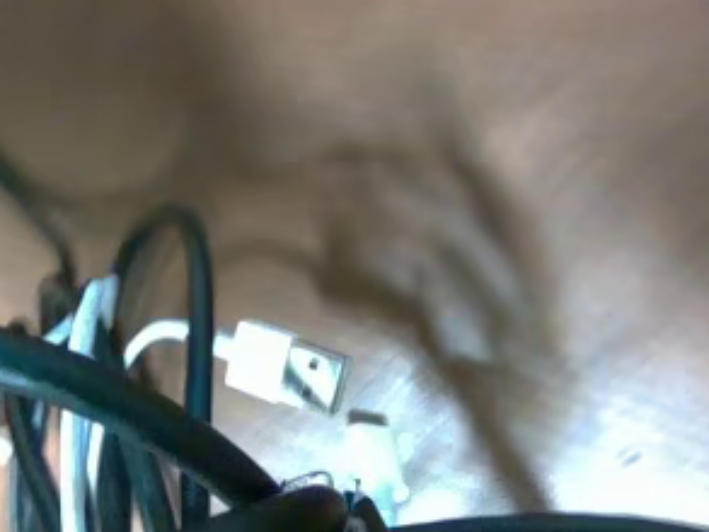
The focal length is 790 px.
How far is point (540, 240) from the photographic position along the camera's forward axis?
0.541 ft

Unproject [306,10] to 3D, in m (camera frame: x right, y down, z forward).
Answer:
(-0.012, -0.060, 0.187)

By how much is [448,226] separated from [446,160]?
0.046 feet

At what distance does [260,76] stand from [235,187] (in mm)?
28

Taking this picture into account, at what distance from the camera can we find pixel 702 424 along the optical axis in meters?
0.153

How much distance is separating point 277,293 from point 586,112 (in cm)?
8.2

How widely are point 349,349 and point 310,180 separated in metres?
0.041

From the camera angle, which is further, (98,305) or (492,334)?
(98,305)

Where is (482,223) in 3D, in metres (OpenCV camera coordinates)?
(0.027, -0.009, 0.170)

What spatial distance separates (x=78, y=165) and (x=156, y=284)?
0.144 ft

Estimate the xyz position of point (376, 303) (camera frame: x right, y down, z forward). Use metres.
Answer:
(0.005, 0.009, 0.181)

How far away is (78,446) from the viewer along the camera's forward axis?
185 millimetres

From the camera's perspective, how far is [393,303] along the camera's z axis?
0.179m

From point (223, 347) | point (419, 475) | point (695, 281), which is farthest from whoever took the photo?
point (223, 347)

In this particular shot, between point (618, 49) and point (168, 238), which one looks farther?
point (168, 238)

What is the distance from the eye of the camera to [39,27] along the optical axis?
22.6cm

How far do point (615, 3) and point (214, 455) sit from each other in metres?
0.117

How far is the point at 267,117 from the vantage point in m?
0.193

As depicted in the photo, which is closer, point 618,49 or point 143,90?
point 618,49

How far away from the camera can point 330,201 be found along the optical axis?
18.6cm

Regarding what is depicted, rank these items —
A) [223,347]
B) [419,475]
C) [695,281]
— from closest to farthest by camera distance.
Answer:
[695,281]
[419,475]
[223,347]

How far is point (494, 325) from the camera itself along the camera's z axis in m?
0.170

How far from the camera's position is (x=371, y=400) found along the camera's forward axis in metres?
0.183
